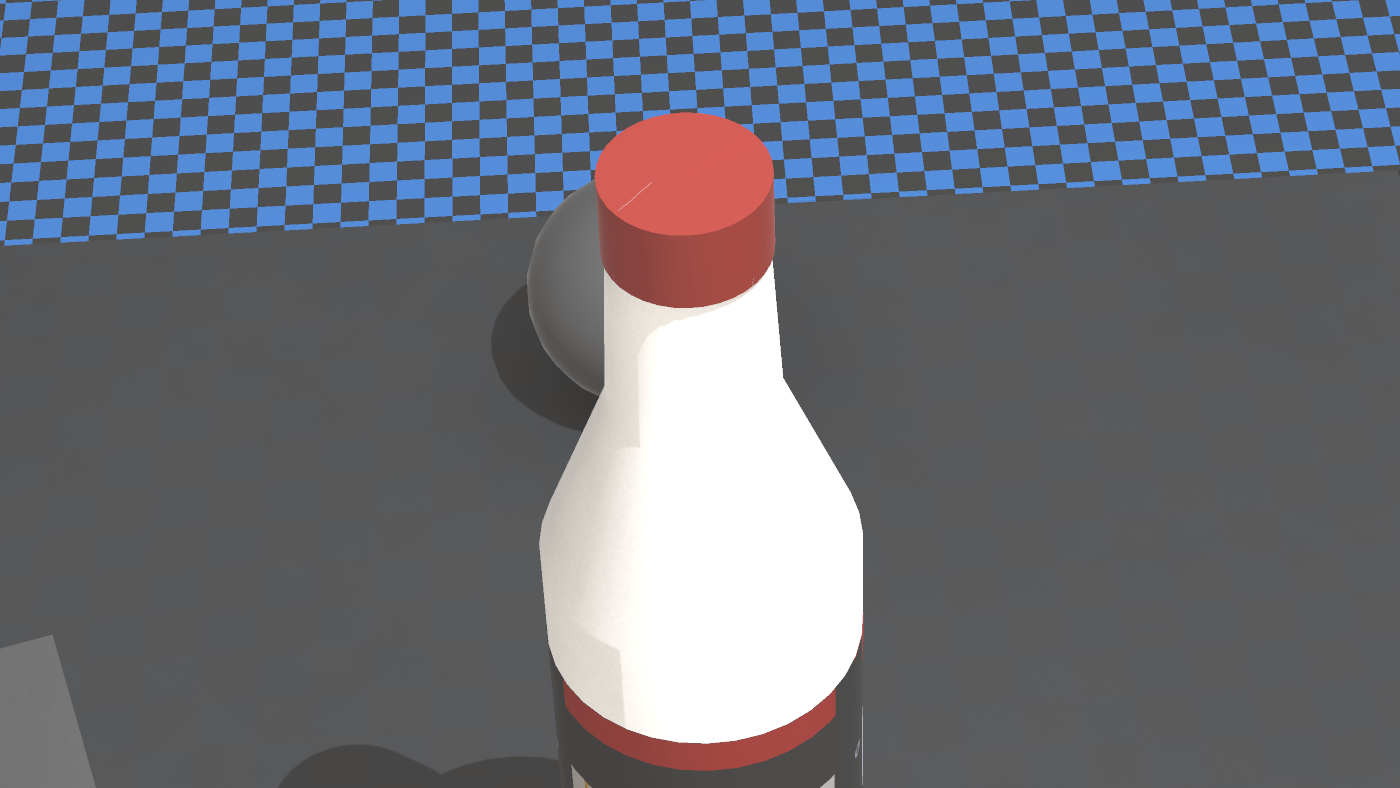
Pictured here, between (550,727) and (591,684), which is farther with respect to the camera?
(550,727)

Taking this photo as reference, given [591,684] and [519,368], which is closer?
[591,684]

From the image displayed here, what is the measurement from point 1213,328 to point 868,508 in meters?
0.10

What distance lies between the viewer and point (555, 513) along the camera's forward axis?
2.276ft

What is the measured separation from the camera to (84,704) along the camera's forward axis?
2.808 ft

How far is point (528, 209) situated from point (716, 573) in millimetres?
1369

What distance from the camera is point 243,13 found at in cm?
214.9

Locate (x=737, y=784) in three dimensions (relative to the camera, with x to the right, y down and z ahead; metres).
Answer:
(0.007, 0.073, 0.707)

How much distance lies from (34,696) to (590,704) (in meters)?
0.22

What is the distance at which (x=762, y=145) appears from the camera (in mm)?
638

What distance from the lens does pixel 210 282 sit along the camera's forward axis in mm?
948

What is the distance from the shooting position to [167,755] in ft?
2.77

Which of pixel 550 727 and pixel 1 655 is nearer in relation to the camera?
pixel 1 655

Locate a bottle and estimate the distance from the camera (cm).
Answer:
[699, 501], 66.6 cm

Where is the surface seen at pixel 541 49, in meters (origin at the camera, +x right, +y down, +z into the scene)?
(-0.089, -0.193, 2.120)

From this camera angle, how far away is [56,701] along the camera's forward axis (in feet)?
1.63

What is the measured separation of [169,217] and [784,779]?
1.37m

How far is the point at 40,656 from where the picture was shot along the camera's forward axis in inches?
19.77
